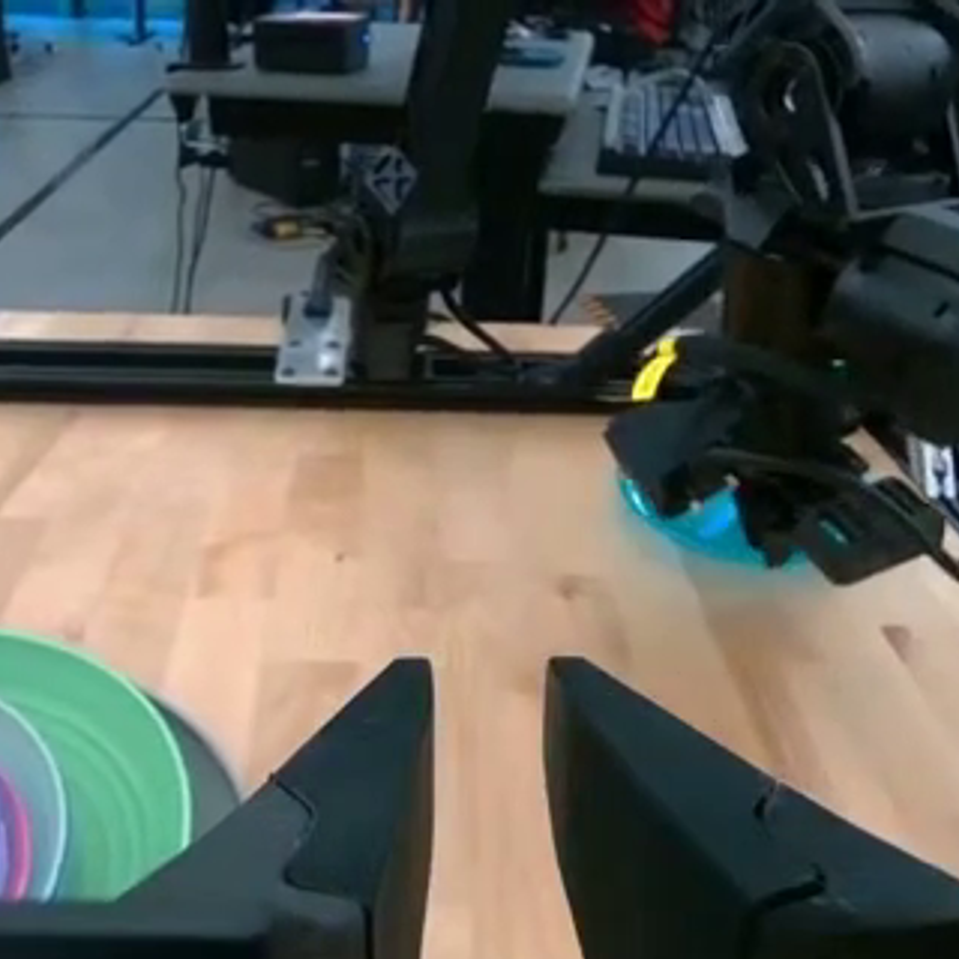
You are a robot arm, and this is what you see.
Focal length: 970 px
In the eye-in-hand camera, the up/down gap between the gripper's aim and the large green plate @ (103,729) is 5.8 in down.
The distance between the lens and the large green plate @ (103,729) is 15.5 in.
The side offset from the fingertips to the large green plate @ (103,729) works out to 5.2 in left.
